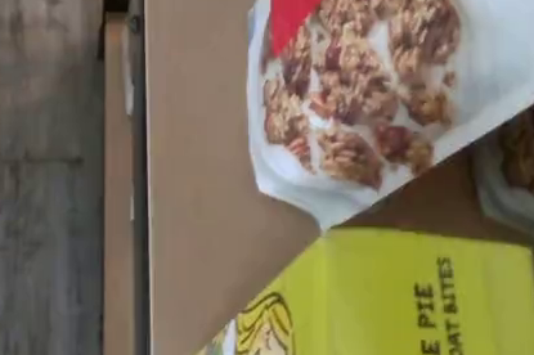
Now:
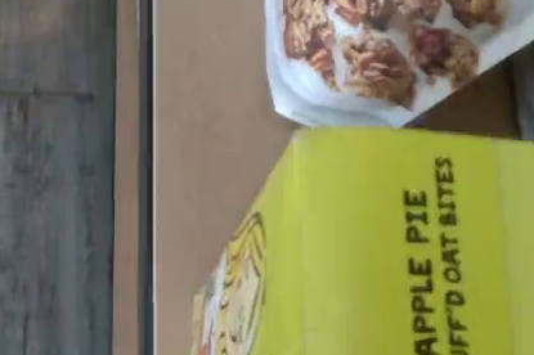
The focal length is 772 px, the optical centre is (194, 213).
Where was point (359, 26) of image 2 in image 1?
[330, 120]
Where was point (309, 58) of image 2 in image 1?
[288, 144]
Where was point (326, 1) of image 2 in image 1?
[301, 98]
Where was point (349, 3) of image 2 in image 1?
[321, 100]
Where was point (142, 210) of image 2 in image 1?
[139, 279]
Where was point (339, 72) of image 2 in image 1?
[314, 157]
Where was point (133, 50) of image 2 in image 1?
[121, 116]
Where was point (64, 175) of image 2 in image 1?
[55, 237]
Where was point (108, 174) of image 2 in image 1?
[98, 235]
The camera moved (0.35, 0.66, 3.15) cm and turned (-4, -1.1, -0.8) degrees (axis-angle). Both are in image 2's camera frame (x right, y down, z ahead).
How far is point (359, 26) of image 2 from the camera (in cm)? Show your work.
Same point in image 1: (330, 120)
Lens distortion: small
Without the rotation = (330, 120) rotated by (4, 1.1, 0.8) degrees = (349, 66)
Shift in y = 66 - 26 = 40 px
Pixels from centre = 66 - 213 = -147 px
Depth = (focal length * move down - pixels from centre * move ahead) / shift = (772 * 0.66 - (-147) * 3.15) / 40 = (509.52 - (-463.05)) / 40 = 972.57 / 40 = 24.3 cm
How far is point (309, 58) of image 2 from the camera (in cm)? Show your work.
Same point in image 1: (288, 144)
Lens distortion: small
Without the rotation = (288, 144) rotated by (4, 1.1, 0.8) degrees = (305, 90)
Shift in y = 90 - 58 = 32 px
Pixels from centre = 90 - 213 = -123 px
Depth = (focal length * move down - pixels from centre * move ahead) / shift = (772 * 0.66 - (-123) * 3.15) / 32 = (509.52 - (-387.45)) / 32 = 896.97 / 32 = 28.0 cm
